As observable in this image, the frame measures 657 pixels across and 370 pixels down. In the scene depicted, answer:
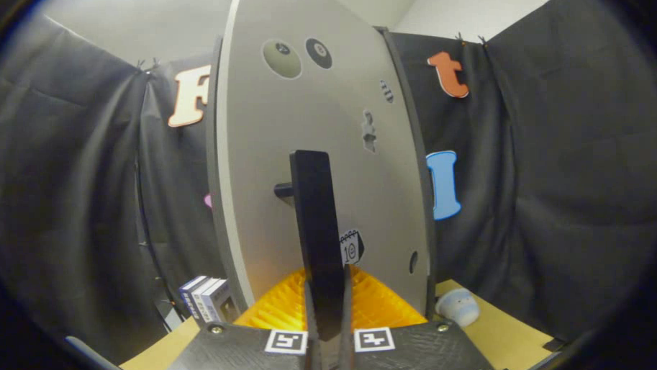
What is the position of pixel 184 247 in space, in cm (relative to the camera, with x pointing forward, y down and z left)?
(85.9, 32.1, 62.6)

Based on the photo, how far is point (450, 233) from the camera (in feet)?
2.623

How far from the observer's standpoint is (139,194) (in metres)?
0.810

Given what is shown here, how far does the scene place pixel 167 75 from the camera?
0.877 metres

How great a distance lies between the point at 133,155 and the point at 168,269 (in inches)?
24.09

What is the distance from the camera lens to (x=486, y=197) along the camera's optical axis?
29.90 inches

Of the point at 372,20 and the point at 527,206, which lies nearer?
the point at 527,206

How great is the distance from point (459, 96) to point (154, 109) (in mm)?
1386

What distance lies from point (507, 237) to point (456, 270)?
292 mm

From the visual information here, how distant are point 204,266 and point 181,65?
1.135 meters

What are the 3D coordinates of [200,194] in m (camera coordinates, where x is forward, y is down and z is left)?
(0.876, 0.051, 0.530)

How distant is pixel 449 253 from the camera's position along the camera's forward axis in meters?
0.795

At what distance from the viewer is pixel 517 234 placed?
0.768 metres

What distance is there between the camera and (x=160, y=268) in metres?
0.833

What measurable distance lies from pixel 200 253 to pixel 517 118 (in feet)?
4.967

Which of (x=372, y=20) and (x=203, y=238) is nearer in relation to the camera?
(x=203, y=238)

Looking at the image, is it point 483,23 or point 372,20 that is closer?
point 483,23

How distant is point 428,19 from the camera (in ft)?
4.239

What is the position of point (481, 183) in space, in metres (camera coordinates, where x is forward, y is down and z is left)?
(0.770, 0.002, -0.587)

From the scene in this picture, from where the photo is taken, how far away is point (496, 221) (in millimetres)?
777

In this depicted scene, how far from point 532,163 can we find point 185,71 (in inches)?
64.90
